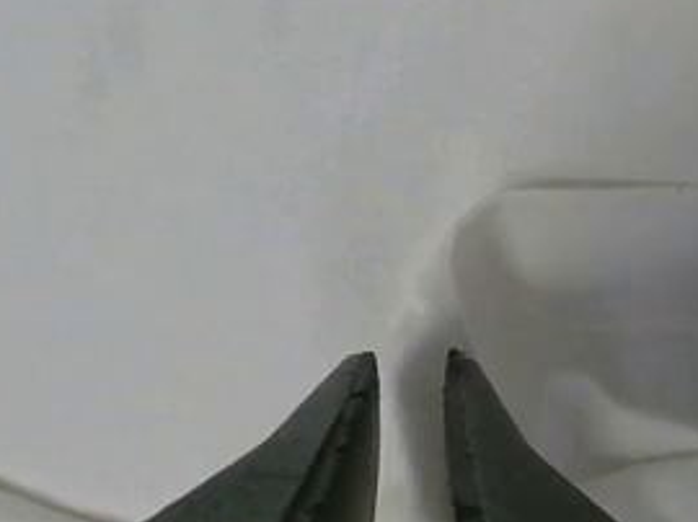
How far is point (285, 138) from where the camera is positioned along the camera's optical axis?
0.164 metres

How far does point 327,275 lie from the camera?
0.565 feet

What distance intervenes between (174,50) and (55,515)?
13.2 cm

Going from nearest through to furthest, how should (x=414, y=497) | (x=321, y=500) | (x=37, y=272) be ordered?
(x=321, y=500) < (x=414, y=497) < (x=37, y=272)

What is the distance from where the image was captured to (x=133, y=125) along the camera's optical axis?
0.587 feet

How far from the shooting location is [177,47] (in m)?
0.166

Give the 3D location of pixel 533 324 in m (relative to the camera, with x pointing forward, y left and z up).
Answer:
(0.156, -0.029, -0.010)

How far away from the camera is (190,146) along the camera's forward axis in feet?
0.573

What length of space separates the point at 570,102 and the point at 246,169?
58 mm

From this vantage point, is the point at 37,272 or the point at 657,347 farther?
the point at 37,272

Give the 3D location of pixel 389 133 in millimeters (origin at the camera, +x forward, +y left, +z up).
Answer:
(153, -6, 19)

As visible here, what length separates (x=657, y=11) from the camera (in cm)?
12.5

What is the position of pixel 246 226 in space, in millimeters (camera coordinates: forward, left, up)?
(176, 17, 6)

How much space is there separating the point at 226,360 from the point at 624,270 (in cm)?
8.2

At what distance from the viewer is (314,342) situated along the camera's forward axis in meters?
0.181

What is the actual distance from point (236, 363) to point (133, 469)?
48mm

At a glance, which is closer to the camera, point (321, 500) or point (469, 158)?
point (321, 500)

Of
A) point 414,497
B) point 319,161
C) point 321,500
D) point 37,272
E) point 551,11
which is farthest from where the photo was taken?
point 37,272

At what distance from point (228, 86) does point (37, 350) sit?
0.087 metres

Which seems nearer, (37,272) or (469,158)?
(469,158)

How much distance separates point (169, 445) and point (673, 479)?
0.106m

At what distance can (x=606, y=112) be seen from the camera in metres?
0.135

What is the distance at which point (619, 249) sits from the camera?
0.143 m
